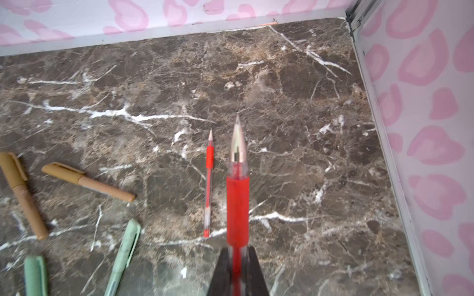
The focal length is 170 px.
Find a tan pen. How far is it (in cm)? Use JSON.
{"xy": [58, 170], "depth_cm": 23.3}
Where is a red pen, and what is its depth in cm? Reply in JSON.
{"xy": [234, 226], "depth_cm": 7.7}
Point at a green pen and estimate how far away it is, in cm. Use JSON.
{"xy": [132, 231], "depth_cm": 21.5}
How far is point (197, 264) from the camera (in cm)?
21.6
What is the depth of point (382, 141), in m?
0.244
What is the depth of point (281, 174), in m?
0.237
